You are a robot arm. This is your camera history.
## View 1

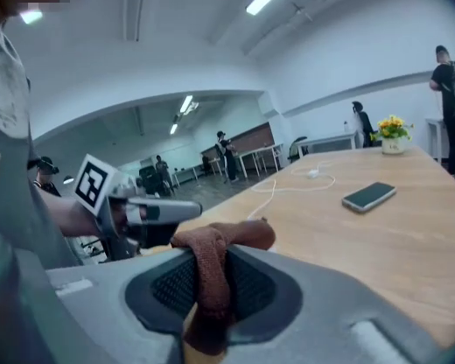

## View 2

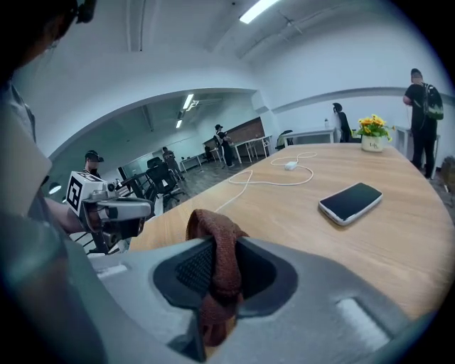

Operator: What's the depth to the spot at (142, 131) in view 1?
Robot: ~15.4 feet.
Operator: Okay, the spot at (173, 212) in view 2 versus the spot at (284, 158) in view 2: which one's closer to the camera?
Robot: The spot at (173, 212) in view 2.
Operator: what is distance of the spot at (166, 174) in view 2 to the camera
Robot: ~7.6 feet.
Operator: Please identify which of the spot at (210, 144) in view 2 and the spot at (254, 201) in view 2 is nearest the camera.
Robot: The spot at (254, 201) in view 2.
